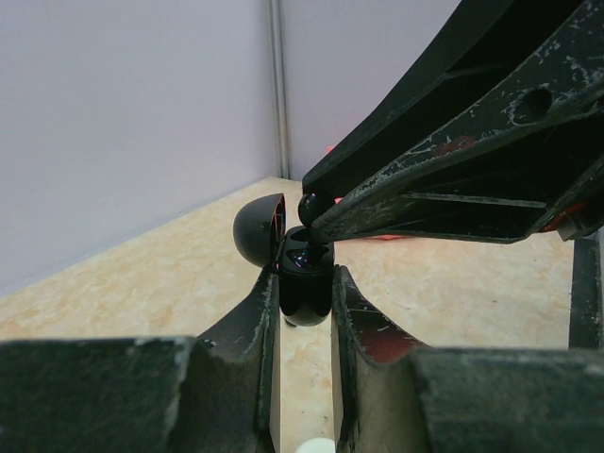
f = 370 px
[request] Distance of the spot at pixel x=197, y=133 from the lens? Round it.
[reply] about 31 inches
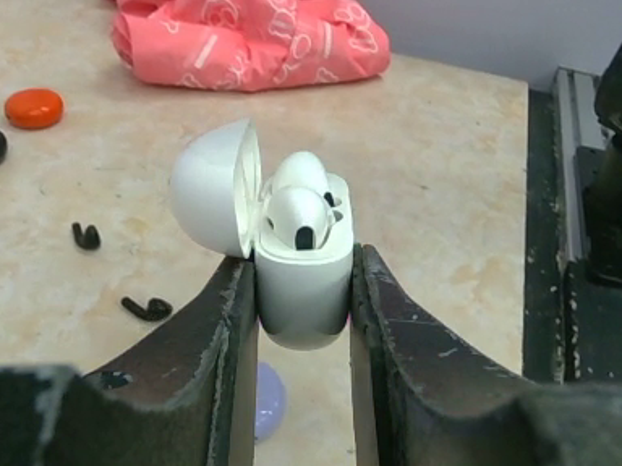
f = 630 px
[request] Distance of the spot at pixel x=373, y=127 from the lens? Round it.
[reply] about 24 inches
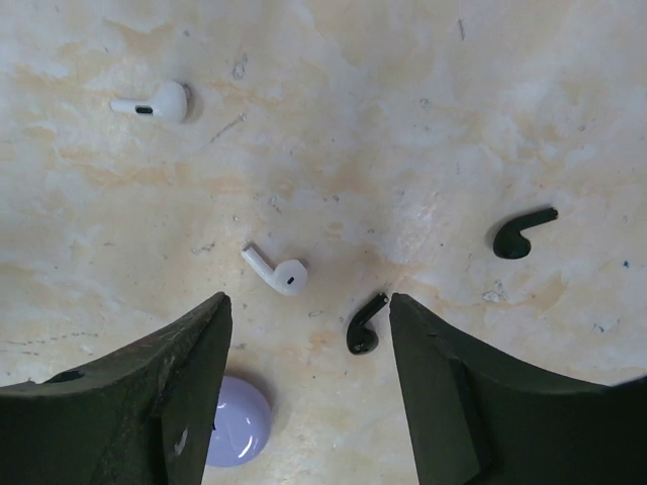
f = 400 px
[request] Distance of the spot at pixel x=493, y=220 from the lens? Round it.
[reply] about 7 inches
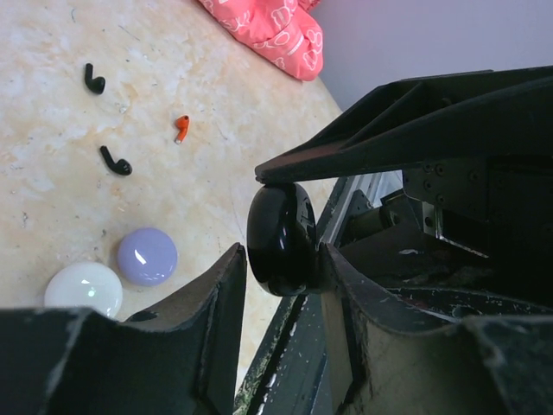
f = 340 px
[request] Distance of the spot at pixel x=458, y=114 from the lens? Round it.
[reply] about 4 inches
